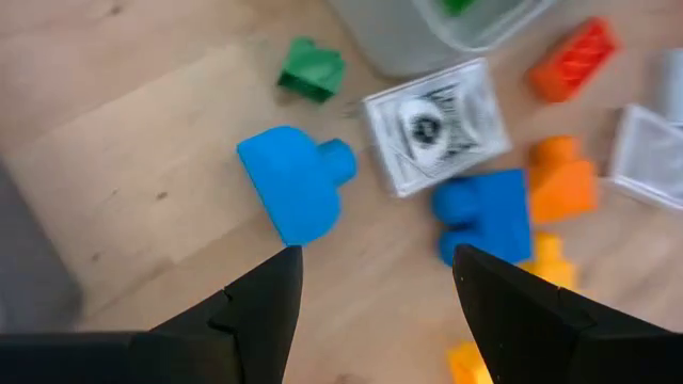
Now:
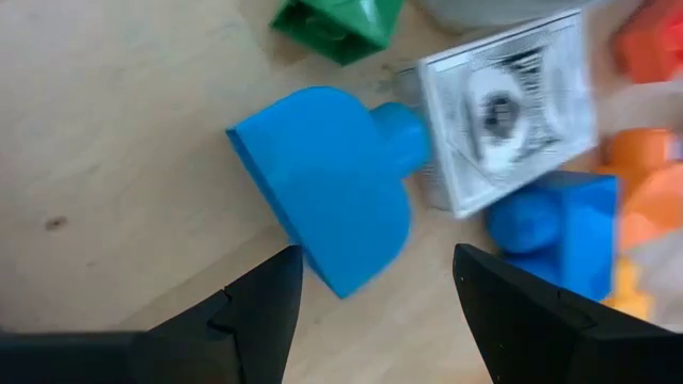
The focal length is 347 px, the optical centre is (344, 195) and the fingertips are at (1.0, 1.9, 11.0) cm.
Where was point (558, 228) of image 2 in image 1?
[478, 207]
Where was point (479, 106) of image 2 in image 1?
[409, 124]
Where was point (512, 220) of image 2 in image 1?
[444, 200]
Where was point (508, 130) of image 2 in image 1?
[433, 139]
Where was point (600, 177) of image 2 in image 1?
[509, 169]
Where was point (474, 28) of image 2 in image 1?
[406, 76]
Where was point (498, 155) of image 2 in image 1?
[427, 155]
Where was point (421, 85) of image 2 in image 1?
[367, 114]
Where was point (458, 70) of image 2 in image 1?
[392, 102]
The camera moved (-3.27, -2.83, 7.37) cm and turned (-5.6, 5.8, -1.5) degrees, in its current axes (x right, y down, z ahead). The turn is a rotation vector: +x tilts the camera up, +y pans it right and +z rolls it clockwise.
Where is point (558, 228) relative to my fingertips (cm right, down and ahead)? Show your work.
In image 1: (478, 207)
Lens distortion: small
Corrected for the turn = (478, 207) rotated by (5.6, -5.8, 1.5) degrees = (439, 176)
Disparity in x = 439 - 558 = -119 px
Pixels from centre = 439 - 344 = 95 px
Depth = (focal length * move right - pixels from centre * move ahead) / disparity = (347 * (-3.27) - 95 * 7.37) / (-119) = (-1134.69 - 700.15) / (-119) = -1834.84 / (-119) = 15.4 cm
Right of the camera = (x - centre x) * depth / focal length = (558 - 344) * 15.4 / 347 = 9.5 cm
Down from the camera = (y - centre y) * depth / focal length = (228 - 195) * 15.4 / 347 = 1.5 cm
From the fingertips = (right, down, depth) - fingertips = (9.5, 1.5, 15.4) - (1.0, 1.9, 11.0) = (8.5, -0.4, 4.4) cm
Is that point where the fingertips would close? no
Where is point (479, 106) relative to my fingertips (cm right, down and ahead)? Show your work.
In image 1: (409, 124)
Lens distortion: small
Corrected for the turn = (409, 124) rotated by (5.6, -5.8, 1.5) degrees = (377, 90)
Disparity in x = 377 - 479 = -102 px
Pixels from centre = 377 - 344 = 33 px
Depth = (focal length * move right - pixels from centre * move ahead) / disparity = (347 * (-3.27) - 33 * 7.37) / (-102) = (-1134.69 - 243.21) / (-102) = -1377.9 / (-102) = 13.5 cm
Right of the camera = (x - centre x) * depth / focal length = (479 - 344) * 13.5 / 347 = 5.3 cm
Down from the camera = (y - centre y) * depth / focal length = (106 - 195) * 13.5 / 347 = -3.5 cm
From the fingertips = (right, down, depth) - fingertips = (5.3, -3.5, 13.5) - (1.0, 1.9, 11.0) = (4.3, -5.4, 2.5) cm
Is that point where the fingertips would close? no
